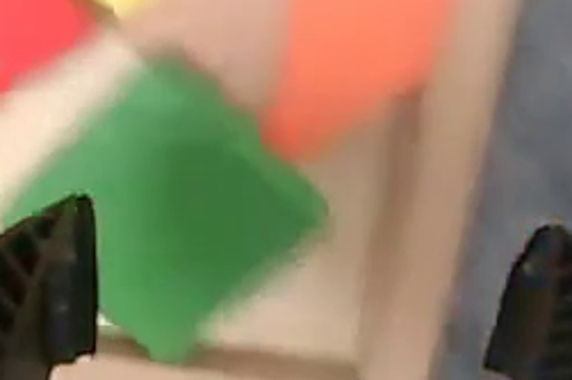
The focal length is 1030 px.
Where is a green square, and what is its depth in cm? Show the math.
Pixel: (181, 199)
Edges: (79, 125), (247, 292)
Span in pixels = sqrt((247 - 79)**2 + (292 - 125)**2) = 237 px
True span ~ 3.7 cm
Depth = focal length * true span / span in pixels = 1030 * 3.7 / 237 = 16.1 cm
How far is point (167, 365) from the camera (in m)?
0.169
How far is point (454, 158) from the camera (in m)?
0.169
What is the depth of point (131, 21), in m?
0.162
